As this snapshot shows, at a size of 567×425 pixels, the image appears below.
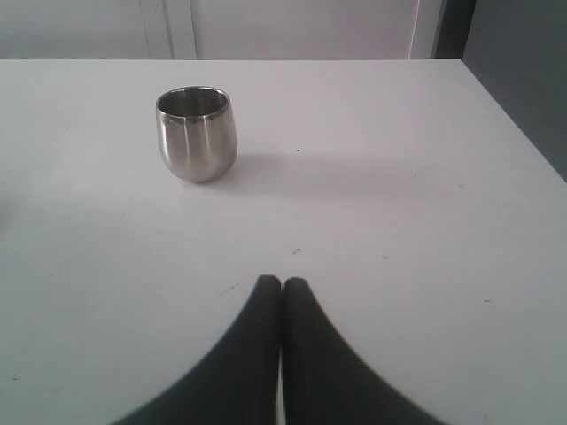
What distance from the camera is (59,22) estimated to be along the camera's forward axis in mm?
1095

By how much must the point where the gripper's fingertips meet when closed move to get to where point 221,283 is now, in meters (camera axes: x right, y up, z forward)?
(-0.046, -0.037, 0.211)

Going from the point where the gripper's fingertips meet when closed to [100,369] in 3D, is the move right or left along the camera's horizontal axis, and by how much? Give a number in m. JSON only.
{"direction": "left", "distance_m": 0.114}

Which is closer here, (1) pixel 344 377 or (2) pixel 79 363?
(1) pixel 344 377

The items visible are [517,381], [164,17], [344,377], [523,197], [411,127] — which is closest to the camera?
[344,377]

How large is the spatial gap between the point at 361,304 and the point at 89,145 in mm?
358

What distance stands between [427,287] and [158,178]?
0.277 metres

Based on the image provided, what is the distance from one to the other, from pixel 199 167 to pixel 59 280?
150 millimetres

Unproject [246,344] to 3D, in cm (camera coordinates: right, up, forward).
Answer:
(-0.7, -2.8, 8.2)

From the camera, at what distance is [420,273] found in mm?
338

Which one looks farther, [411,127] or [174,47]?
[174,47]

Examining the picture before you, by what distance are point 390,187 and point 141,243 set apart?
0.237 m

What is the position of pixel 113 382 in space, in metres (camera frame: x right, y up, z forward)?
(-0.104, -0.116, 0.270)

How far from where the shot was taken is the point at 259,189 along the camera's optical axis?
428 millimetres

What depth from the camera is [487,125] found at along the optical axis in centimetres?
52.4

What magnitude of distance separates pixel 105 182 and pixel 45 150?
11.0cm

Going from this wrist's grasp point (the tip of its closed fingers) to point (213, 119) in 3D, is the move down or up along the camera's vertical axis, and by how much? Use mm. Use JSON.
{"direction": "up", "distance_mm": 99}

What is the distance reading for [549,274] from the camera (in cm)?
33.6

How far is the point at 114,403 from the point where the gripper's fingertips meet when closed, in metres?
0.194

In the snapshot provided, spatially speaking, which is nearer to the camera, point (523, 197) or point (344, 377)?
point (344, 377)

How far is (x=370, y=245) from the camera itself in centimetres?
36.3

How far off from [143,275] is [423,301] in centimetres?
21.2

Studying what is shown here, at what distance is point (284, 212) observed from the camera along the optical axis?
398mm

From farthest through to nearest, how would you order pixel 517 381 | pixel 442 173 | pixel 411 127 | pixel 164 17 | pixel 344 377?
pixel 164 17
pixel 411 127
pixel 442 173
pixel 517 381
pixel 344 377

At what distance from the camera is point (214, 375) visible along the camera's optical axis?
2.80 inches

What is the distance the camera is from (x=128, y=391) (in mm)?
265

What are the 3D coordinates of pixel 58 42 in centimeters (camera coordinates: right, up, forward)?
(-57.5, 38.7, 112.9)
